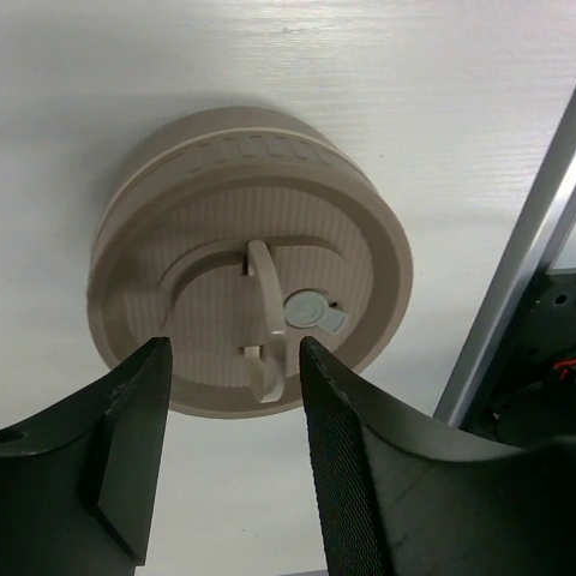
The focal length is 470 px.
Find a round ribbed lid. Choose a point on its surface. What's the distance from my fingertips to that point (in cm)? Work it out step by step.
Where the fingertips would meet: at (232, 349), depth ≈ 14.9 cm
Round ribbed lid: at (225, 179), depth ≈ 13.7 cm
Ahead = object depth − fingertip depth = 13.7 − 14.9 = -1.2 cm
Right of the fingertips ≈ -0.2 cm
Down from the fingertips ≈ -5.1 cm
Total distance = √(ahead² + right² + down²) = √((-1.2)² + (-0.2)² + (-5.1)²) = 5.2 cm
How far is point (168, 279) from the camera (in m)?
0.154
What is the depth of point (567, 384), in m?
0.292
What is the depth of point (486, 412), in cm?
31.1
